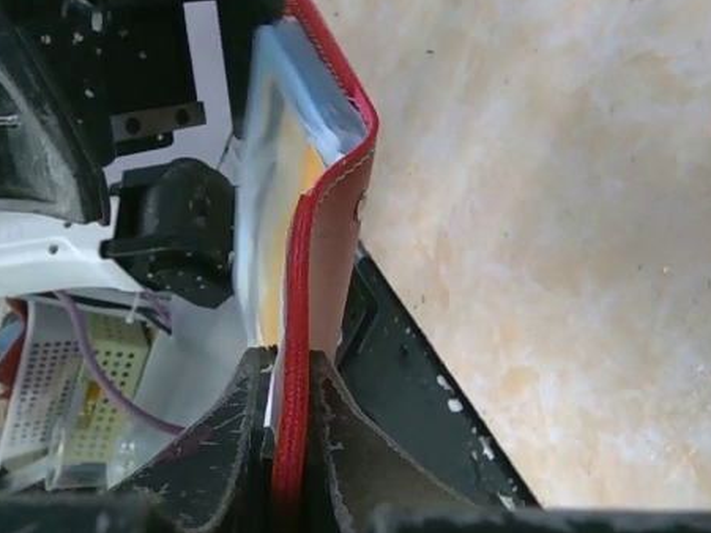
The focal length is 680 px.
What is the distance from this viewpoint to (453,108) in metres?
0.42

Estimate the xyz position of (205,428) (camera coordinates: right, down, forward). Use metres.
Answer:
(-0.022, 0.023, 0.096)

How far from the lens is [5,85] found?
0.539ft

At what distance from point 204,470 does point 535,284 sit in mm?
273

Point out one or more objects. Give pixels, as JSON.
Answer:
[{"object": "red cover", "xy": [328, 232]}]

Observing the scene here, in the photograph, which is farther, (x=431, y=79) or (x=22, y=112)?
(x=431, y=79)

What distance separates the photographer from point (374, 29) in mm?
527

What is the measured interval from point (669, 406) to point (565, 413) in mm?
50

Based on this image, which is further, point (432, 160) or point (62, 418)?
point (62, 418)

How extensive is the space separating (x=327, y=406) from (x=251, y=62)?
0.15 meters

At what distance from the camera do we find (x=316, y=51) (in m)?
0.20

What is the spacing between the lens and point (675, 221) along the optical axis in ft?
0.90

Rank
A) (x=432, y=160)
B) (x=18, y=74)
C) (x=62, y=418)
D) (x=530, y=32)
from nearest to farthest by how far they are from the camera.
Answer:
(x=18, y=74) < (x=530, y=32) < (x=432, y=160) < (x=62, y=418)

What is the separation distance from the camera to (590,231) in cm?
31.1

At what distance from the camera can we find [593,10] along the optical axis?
1.097 feet

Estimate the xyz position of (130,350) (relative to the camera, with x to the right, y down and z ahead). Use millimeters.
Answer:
(-296, 111, 876)

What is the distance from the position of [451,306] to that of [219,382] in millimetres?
338

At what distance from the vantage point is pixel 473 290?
370 millimetres
